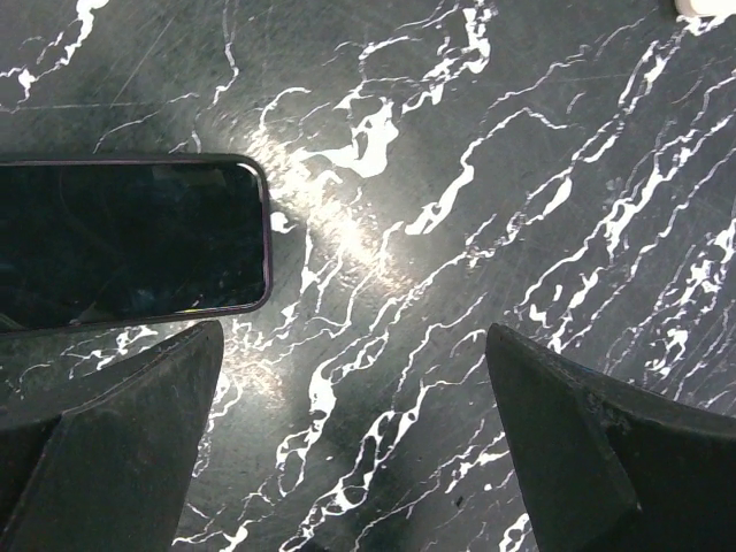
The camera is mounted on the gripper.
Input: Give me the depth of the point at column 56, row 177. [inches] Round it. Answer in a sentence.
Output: The distance between the lens and the point at column 56, row 177 is 7 in.
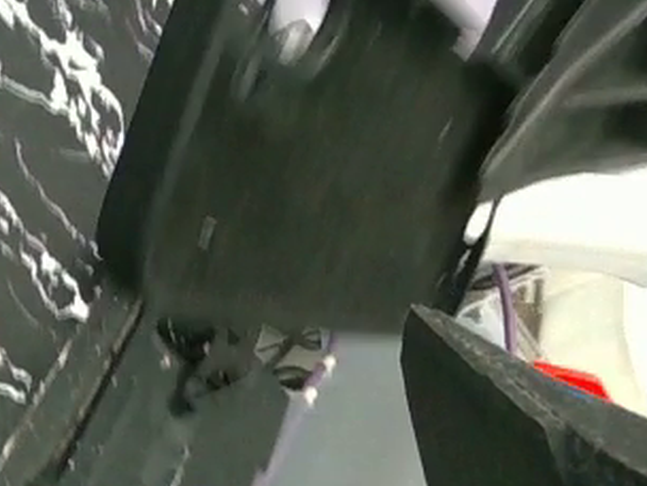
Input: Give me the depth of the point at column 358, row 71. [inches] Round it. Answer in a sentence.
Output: The distance between the lens and the point at column 358, row 71 is 7 in.
